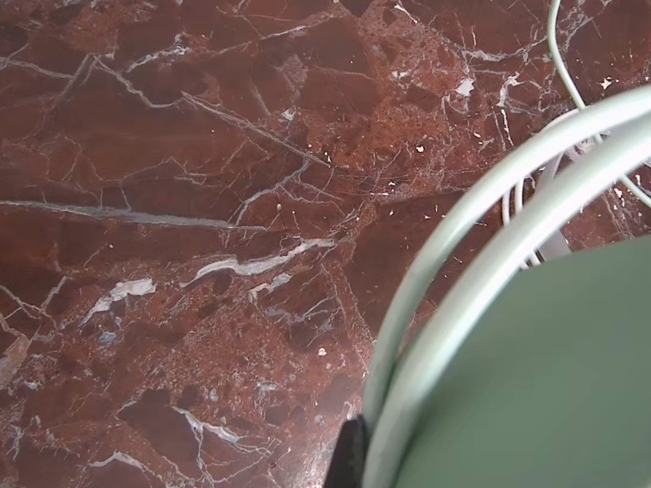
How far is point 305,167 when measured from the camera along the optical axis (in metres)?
0.36

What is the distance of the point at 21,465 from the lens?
1.066ft

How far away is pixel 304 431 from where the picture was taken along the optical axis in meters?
0.33

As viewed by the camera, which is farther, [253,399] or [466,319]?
[253,399]

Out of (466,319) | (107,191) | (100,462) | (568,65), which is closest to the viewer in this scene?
(466,319)

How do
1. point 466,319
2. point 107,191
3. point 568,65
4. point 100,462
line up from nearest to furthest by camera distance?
point 466,319 < point 100,462 < point 107,191 < point 568,65

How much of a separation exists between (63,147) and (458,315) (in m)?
0.38

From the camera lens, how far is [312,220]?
351mm

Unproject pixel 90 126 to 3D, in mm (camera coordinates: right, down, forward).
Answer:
(-191, -92, 356)

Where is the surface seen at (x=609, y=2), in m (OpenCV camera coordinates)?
(0.314, -0.249, 0.388)

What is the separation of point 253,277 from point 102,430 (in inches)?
5.75

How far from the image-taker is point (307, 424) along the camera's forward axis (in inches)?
13.05

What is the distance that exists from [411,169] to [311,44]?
14.5 centimetres

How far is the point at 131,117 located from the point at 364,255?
22.6cm

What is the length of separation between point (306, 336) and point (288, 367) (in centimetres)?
2.6

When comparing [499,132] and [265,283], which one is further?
[499,132]

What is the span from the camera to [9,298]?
0.34 m

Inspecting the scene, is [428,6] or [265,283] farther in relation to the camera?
[428,6]

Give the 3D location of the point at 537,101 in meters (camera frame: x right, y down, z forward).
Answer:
(0.214, -0.134, 0.371)

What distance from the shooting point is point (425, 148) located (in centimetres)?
36.1

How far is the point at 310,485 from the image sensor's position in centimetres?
32.6

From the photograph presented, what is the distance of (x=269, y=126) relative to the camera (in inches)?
14.16

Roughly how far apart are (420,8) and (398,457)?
1.339 feet
